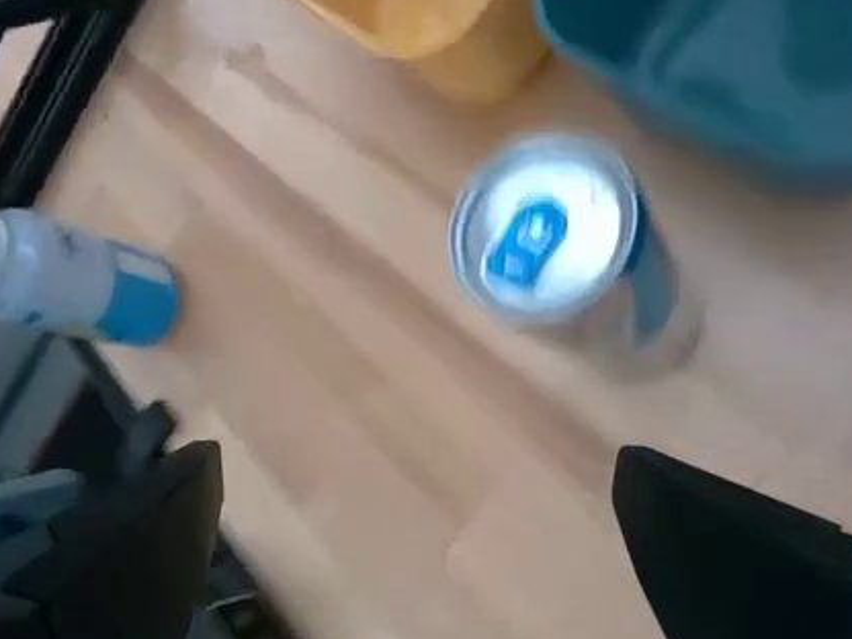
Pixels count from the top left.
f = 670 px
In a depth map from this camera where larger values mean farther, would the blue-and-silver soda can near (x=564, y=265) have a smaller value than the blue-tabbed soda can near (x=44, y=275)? Yes
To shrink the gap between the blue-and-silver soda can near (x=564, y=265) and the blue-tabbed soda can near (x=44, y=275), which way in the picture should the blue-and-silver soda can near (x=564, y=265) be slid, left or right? Left
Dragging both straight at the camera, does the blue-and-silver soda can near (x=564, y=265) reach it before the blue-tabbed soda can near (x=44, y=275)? Yes
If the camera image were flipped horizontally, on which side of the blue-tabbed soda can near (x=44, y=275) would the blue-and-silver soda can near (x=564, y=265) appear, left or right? Left
